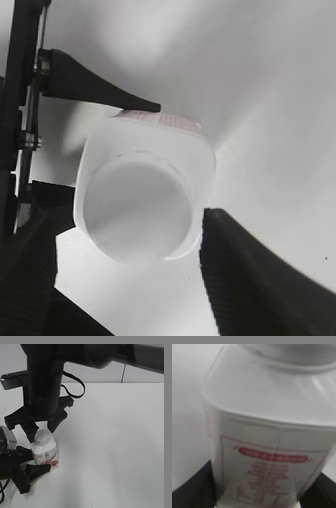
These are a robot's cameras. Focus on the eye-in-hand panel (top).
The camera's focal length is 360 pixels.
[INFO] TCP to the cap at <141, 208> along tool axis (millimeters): 6
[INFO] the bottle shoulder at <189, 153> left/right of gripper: right
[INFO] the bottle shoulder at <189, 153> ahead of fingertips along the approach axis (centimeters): 3
